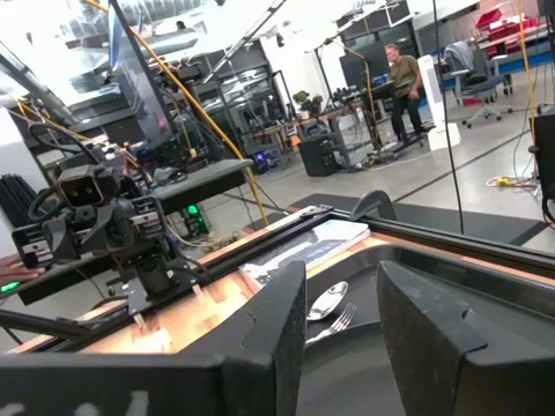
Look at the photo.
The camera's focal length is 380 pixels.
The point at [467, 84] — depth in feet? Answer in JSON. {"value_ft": 17.7}
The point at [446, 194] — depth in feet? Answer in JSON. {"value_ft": 10.4}
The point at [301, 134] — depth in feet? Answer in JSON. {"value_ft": 19.5}
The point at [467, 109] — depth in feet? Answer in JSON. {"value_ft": 19.1}
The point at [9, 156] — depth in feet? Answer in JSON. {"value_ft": 15.7}
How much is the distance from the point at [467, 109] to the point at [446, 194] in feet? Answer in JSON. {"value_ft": 11.3}
